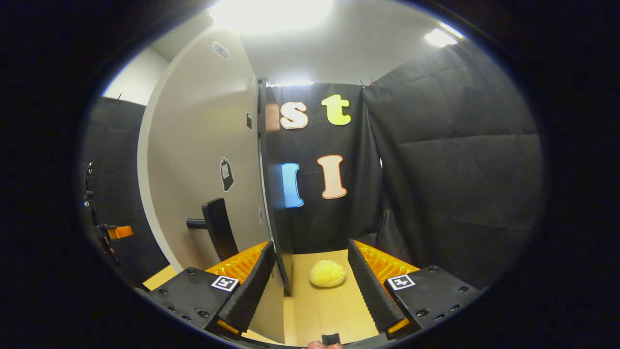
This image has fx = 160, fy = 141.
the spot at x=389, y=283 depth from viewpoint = 6.2 centimeters
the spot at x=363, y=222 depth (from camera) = 89.4 centimeters
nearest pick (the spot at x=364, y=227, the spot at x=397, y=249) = the spot at x=397, y=249
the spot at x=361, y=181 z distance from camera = 92.3 centimeters
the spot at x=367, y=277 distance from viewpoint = 8.3 centimeters
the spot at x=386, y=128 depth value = 75.3 centimeters
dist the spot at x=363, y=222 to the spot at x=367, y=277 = 88.9 centimeters
